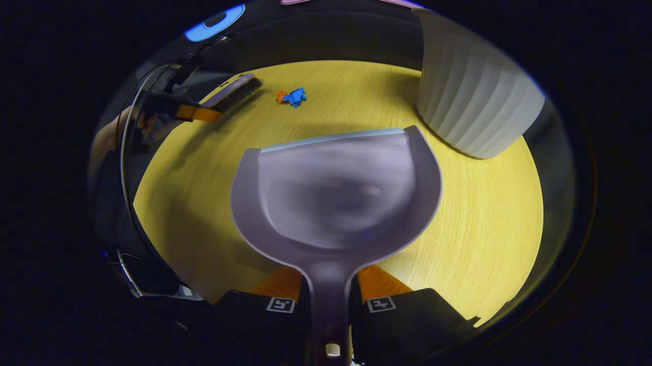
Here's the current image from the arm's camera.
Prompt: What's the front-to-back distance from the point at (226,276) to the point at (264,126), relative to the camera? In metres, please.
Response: 0.099 m

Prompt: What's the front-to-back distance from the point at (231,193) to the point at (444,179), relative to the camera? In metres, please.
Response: 0.030 m

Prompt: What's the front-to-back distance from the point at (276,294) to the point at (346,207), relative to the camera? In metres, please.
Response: 0.086 m

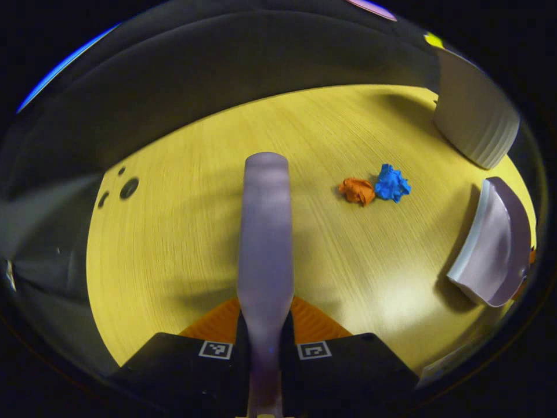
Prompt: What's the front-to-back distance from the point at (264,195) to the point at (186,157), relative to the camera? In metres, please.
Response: 0.138 m

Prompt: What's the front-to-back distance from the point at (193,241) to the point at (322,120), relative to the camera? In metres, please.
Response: 0.082 m

